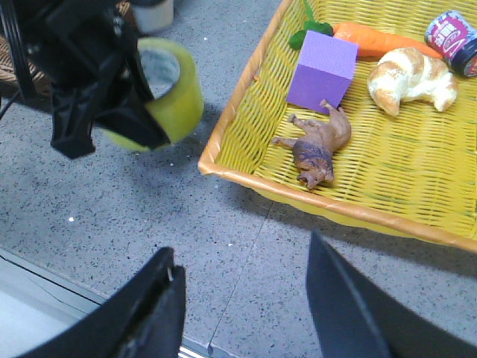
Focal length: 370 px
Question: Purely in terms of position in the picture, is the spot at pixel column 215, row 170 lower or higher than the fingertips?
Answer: In the picture, the spot at pixel column 215, row 170 appears higher than the fingertips.

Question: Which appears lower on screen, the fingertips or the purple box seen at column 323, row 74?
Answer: The fingertips are lower in the image.

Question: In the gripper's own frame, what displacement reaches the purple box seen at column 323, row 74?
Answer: In the end effector's own frame, reaching the purple box seen at column 323, row 74 takes a move of 87 millimeters right, 29 millimeters up and 302 millimeters forward.

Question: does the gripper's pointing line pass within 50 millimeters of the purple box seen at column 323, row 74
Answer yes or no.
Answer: no

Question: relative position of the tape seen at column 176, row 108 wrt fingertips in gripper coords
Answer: That's 59 millimeters left, 7 millimeters up and 232 millimeters forward.

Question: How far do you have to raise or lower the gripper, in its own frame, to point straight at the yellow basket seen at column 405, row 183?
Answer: For the arm to point straight at the yellow basket seen at column 405, row 183, its up/down shift in the gripper frame is 73 millimeters down.

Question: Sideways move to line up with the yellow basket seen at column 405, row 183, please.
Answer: For the yellow basket seen at column 405, row 183: 166 millimeters right.

